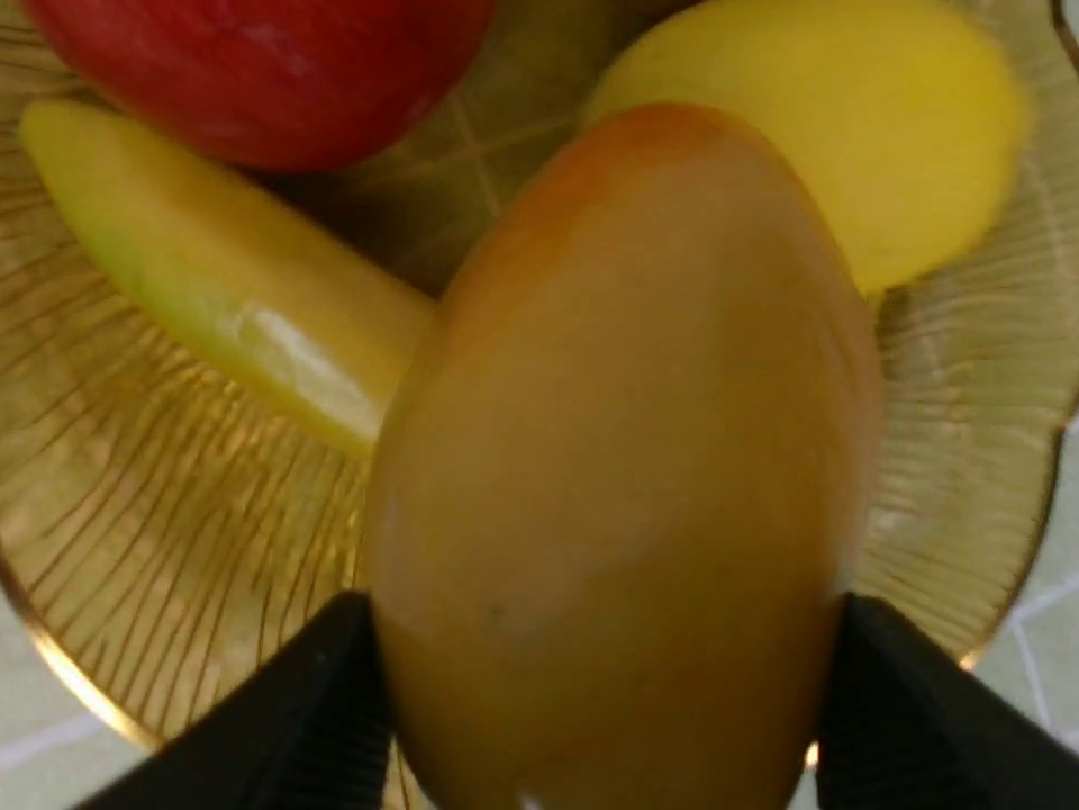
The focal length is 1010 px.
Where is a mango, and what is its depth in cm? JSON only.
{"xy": [636, 449], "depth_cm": 9.6}
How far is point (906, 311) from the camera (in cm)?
24.5
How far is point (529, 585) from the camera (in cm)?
9.3
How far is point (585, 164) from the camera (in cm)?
11.5
